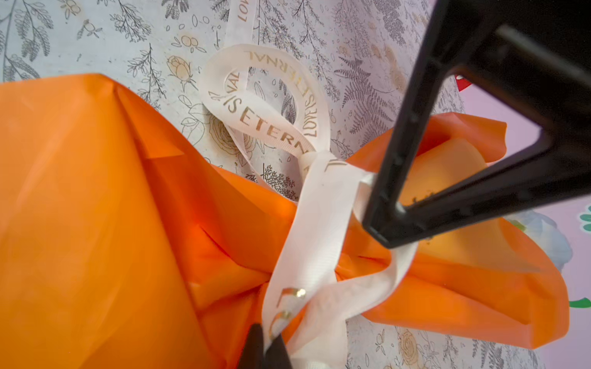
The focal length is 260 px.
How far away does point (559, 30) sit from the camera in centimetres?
6.4

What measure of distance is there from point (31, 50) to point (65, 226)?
0.138m

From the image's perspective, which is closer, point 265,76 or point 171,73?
point 171,73

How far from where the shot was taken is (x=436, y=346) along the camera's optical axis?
0.952 feet

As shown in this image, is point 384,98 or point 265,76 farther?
point 384,98

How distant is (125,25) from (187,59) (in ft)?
0.144

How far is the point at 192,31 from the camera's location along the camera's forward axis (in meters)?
0.203

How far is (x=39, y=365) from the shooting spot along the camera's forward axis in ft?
0.185

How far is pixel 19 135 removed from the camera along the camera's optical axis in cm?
5.7

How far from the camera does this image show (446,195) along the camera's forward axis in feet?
0.335

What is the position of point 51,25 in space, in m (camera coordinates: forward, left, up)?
(0.140, 0.145, 0.089)

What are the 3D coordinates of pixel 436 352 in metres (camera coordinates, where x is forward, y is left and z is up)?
(0.289, -0.145, -0.165)

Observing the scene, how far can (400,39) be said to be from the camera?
1.536 ft

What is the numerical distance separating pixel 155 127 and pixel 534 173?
0.116 m

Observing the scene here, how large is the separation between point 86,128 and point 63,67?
0.118 m

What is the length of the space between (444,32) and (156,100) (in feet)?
0.540

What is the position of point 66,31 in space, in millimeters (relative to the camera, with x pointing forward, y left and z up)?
(144, 140, 87)

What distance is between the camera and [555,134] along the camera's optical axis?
0.081 m

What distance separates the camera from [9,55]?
0.123m

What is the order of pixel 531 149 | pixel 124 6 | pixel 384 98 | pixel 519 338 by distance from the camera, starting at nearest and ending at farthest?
1. pixel 531 149
2. pixel 124 6
3. pixel 519 338
4. pixel 384 98

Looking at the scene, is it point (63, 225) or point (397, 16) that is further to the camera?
point (397, 16)

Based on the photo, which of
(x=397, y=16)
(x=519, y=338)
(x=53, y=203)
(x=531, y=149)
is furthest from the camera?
(x=397, y=16)

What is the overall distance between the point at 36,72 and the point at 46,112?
0.112 m
